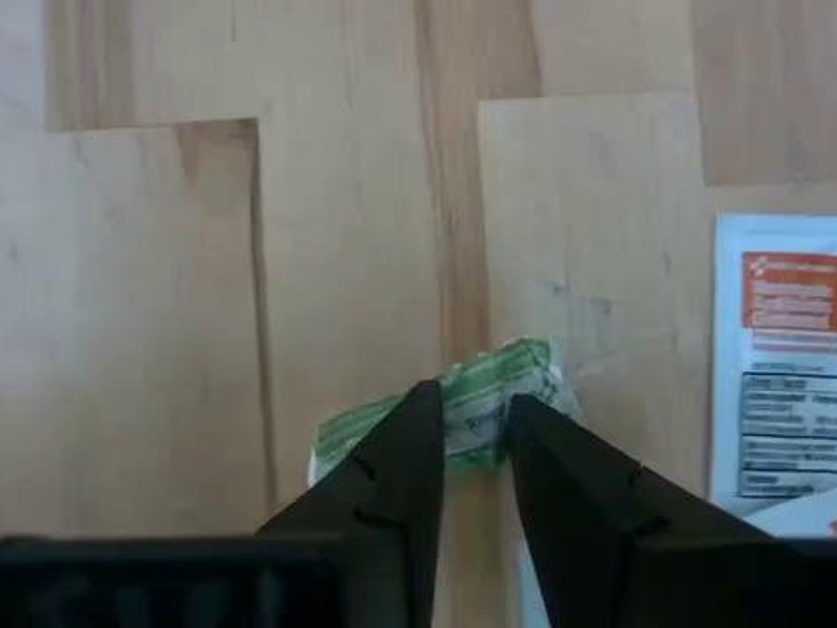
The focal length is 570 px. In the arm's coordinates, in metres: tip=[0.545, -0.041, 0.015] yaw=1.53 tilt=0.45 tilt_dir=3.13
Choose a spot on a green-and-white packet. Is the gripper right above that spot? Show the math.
Green-and-white packet: pixel (513, 372)
Spot straight below the gripper: (479, 415)
Gap right in the image ≈ 0.005 m
Gap up in the image ≈ 0.008 m
Image right, in the arm's axes = (cos(yaw), sin(yaw)) = (cos(1.53), sin(1.53)) = (0.041, 0.999)
Image up, in the arm's axes = (-sin(yaw), cos(yaw)) = (-0.999, 0.041)
Move = gap right * image right + gap up * image up = 0.005 * (0.041, 0.999) + 0.008 * (-0.999, 0.041) = (-0.008, 0.005) m
New position = tip + move = (0.545, -0.041) + (-0.008, 0.005) = (0.537, -0.036) m
Distance to move = sqrt((-0.008)^2 + 0.005^2) = 0.009 m
Lined up (within 0.02 m)? 0.009 < 0.02, so yes
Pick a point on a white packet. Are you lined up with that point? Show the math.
White packet: pixel (802, 264)
Spot straight below the gripper: (479, 415)
Gap right in the image ≈ 0.055 m
Gap up in the image ≈ 0.026 m
Image right, in the arm's axes = (cos(yaw), sin(yaw)) = (cos(1.53), sin(1.53)) = (0.041, 0.999)
Image up, in the arm's axes = (-sin(yaw), cos(yaw)) = (-0.999, 0.041)
Move = gap right * image right + gap up * image up = 0.055 * (0.041, 0.999) + 0.026 * (-0.999, 0.041) = (-0.024, 0.056) m
New position = tip + move = (0.545, -0.041) + (-0.024, 0.056) = (0.521, 0.015) m
Distance to move = sqrt((-0.024)^2 + 0.056^2) = 0.061 m
Lined up (within 0.02 m)? 0.061 >= 0.02, so no
